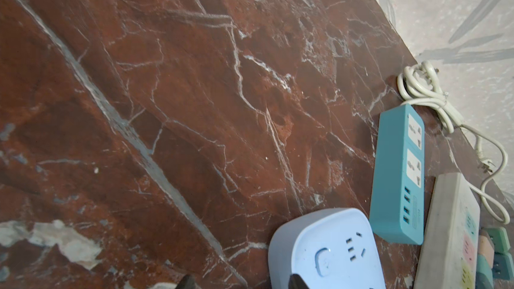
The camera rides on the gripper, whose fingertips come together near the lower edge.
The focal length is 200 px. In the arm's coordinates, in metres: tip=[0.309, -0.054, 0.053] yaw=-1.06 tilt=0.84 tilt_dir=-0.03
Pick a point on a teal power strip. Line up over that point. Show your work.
Teal power strip: pixel (397, 203)
Where the gripper would land: (205, 269)
Offset right in the picture ≈ 0.197 m
Offset up in the picture ≈ 0.044 m
Picture right, in the arm's axes = (cos(yaw), sin(yaw)) = (cos(-1.06), sin(-1.06)) = (0.489, -0.872)
Picture up, in the arm's axes = (-sin(yaw), cos(yaw)) = (0.872, 0.489)
Move = offset right × picture right + offset up × picture up = 0.197 × (0.489, -0.872) + 0.044 × (0.872, 0.489) = (0.135, -0.150) m
Target = tip + move = (0.309, -0.054) + (0.135, -0.150) = (0.444, -0.204) m
Length of the move = √(0.135² + (-0.150)²) = 0.202 m
Lined up already (within 0.02 m)? 0.202 ≥ 0.02, so no
